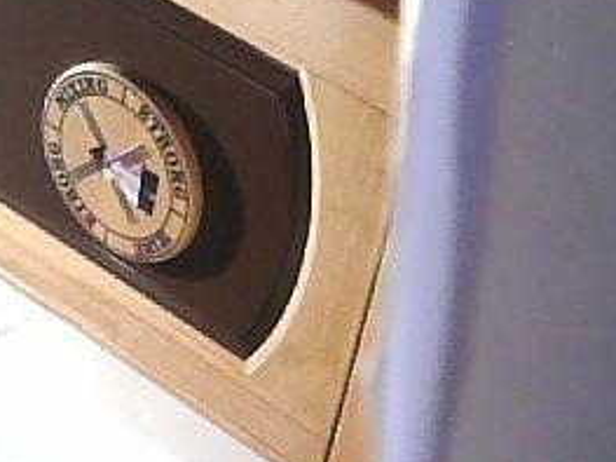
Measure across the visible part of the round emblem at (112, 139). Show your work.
Real span ≈ 15.7 cm
Endpoints: (75, 65), (170, 256)
Span in the image = √((170 − 75)² + (256 − 65)²) = 213 px
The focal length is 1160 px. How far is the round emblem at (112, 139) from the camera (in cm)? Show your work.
Depth = focal length × real span ÷ span in the image = 1160 × 15.7 ÷ 213 = 85.5 cm
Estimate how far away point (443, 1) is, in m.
0.131
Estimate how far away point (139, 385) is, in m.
1.036
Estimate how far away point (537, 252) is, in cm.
21.7
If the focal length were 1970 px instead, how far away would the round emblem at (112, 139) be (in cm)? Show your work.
Depth = focal length × real span ÷ span in the image = 1970 × 15.7 ÷ 213 = 145.2 cm
